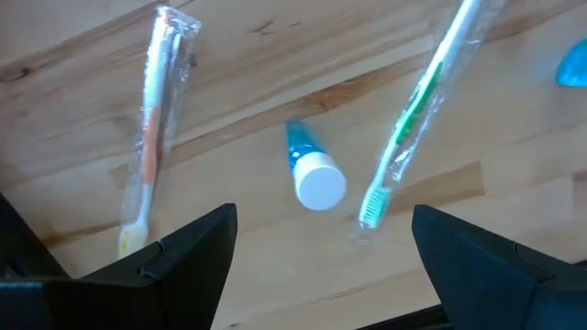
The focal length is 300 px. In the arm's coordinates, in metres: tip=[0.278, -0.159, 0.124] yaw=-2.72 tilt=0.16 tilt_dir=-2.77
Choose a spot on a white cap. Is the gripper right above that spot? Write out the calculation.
White cap: at (312, 176)
Where the gripper would land: (309, 191)
Offset right in the picture ≈ 0.001 m
Offset up in the picture ≈ 0.007 m
Picture right, in the arm's axes = (cos(yaw), sin(yaw)) = (cos(-2.72), sin(-2.72)) = (-0.912, -0.409)
Picture up, in the arm's axes = (-sin(yaw), cos(yaw)) = (0.409, -0.912)
Move = offset right · picture right + offset up · picture up = 0.001 · (-0.912, -0.409) + 0.007 · (0.409, -0.912) = (0.002, -0.007) m
Target = tip + move = (0.278, -0.159) + (0.002, -0.007) = (0.280, -0.166) m
Distance to move = √(0.002² + (-0.007)²) = 0.007 m
Lined up (within 0.02 m)? 0.007 < 0.02, so yes
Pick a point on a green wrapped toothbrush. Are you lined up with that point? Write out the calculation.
Green wrapped toothbrush: at (417, 109)
Where the gripper would land: (309, 191)
Offset right in the picture ≈ 0.091 m
Offset up in the picture ≈ 0.022 m
Picture right, in the arm's axes = (cos(yaw), sin(yaw)) = (cos(-2.72), sin(-2.72)) = (-0.912, -0.409)
Picture up, in the arm's axes = (-sin(yaw), cos(yaw)) = (0.409, -0.912)
Move = offset right · picture right + offset up · picture up = 0.091 · (-0.912, -0.409) + 0.022 · (0.409, -0.912) = (-0.074, -0.057) m
Target = tip + move = (0.278, -0.159) + (-0.074, -0.057) = (0.204, -0.216) m
Distance to move = √((-0.074)² + (-0.057)²) = 0.093 m
Lined up (within 0.02 m)? 0.093 ≥ 0.02, so no
